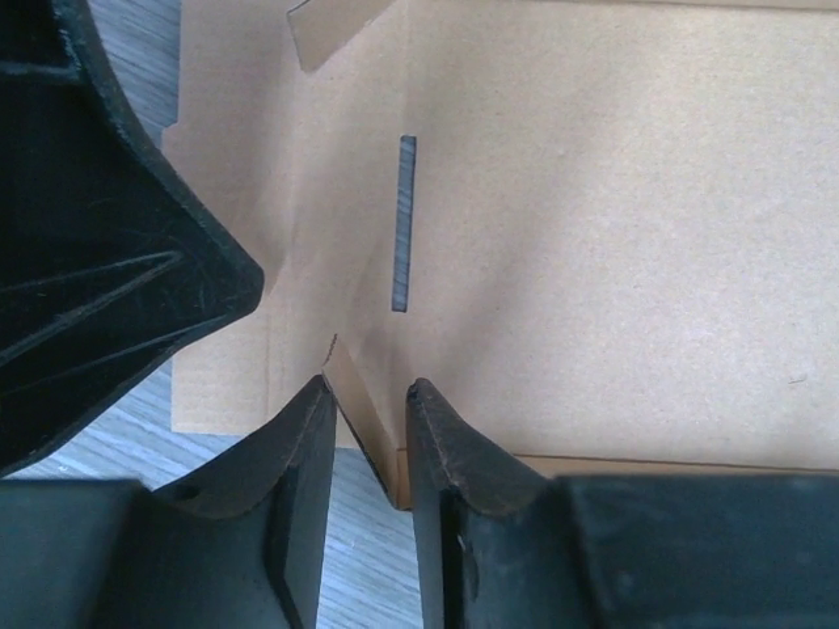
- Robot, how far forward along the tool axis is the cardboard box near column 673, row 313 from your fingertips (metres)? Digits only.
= 0.022
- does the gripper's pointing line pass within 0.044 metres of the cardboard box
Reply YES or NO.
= NO
